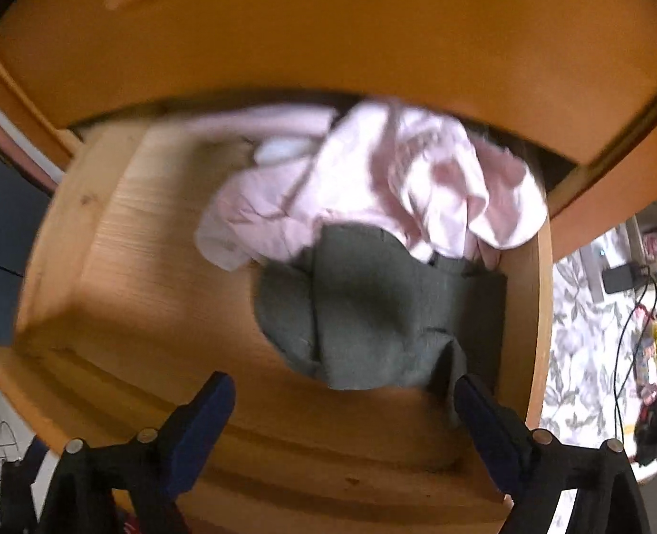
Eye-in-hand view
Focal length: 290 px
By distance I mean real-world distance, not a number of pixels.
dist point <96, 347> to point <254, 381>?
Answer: 15.3 centimetres
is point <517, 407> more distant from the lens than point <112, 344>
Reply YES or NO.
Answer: NO
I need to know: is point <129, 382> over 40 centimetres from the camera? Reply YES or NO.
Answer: NO
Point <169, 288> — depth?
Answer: 20.2 centimetres
